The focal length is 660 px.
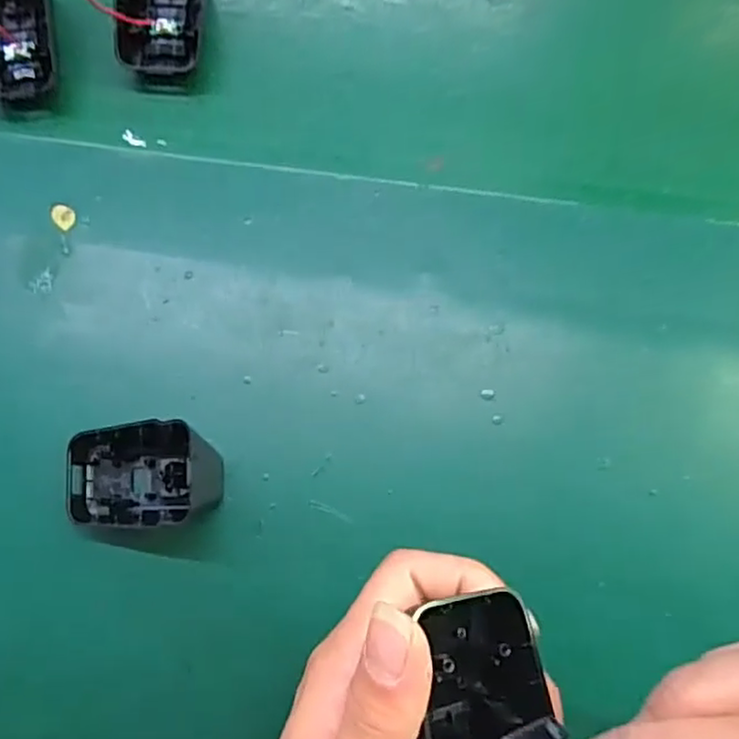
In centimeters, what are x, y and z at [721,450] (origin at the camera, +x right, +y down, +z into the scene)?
(15.0, 3.8, 31.0)

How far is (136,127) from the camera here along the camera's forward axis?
1.117 feet

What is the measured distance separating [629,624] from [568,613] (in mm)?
25

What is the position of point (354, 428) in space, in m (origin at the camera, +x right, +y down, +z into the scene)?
(-0.008, 0.028, 0.303)

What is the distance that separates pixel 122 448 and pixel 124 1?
8.52 inches

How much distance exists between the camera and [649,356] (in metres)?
0.32

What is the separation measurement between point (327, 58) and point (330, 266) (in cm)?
11.1

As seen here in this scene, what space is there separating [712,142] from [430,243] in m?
1.08

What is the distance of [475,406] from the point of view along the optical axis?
0.31m

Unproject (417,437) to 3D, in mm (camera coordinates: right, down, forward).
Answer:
(20, 32, 305)

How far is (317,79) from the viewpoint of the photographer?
0.35 meters

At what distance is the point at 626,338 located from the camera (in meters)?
0.32

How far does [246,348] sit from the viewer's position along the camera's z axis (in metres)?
0.31

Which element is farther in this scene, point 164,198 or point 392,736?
point 164,198

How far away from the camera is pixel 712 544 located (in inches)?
11.87

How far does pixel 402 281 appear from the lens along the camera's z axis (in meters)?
0.32

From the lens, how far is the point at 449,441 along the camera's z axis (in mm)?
306

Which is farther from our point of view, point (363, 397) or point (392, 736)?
point (363, 397)

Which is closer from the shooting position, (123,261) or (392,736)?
(392,736)

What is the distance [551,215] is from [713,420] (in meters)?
0.12

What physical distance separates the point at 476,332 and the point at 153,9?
0.730 feet
